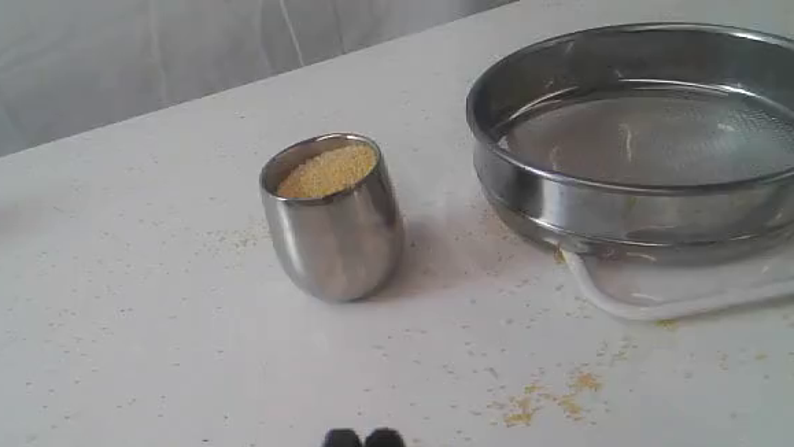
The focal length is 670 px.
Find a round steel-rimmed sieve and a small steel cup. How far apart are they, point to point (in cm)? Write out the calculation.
Round steel-rimmed sieve: pixel (636, 130), depth ≈ 45.1 cm
Small steel cup: pixel (335, 221), depth ≈ 33.4 cm
Difference across the image ≈ 21.0 cm
Depth difference = 45.1 - 33.4 = 11.7 cm
Distance = √(difference across the image² + depth difference²) = √(21.0² + 11.7²) = 24.0 cm
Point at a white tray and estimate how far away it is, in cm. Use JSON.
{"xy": [684, 287], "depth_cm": 33.9}
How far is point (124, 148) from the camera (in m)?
0.63
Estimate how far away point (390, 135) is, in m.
0.54
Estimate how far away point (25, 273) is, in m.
0.49
